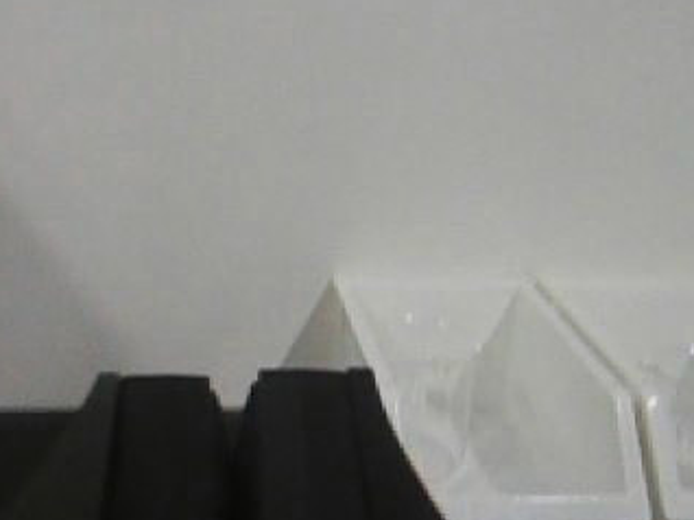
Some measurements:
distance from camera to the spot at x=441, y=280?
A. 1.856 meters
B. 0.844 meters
B
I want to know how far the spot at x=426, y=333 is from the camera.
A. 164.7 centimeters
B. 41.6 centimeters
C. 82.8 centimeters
C
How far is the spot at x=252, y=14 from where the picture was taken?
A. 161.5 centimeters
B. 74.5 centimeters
B
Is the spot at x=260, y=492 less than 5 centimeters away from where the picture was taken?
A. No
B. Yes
A
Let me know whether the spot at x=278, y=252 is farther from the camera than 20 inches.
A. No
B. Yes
B
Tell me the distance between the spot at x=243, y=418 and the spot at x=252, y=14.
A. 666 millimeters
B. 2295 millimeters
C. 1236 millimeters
A
